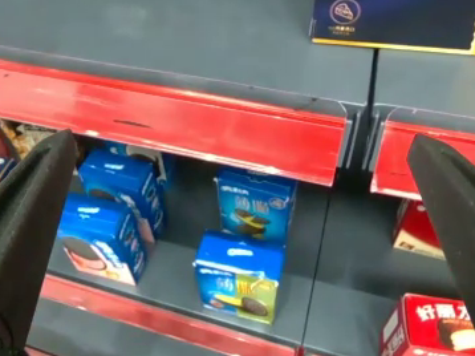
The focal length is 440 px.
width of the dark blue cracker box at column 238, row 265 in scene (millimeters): 94
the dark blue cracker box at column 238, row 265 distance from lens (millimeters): 486
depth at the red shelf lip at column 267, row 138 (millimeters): 259
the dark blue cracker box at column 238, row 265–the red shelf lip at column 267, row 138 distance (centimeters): 26.2
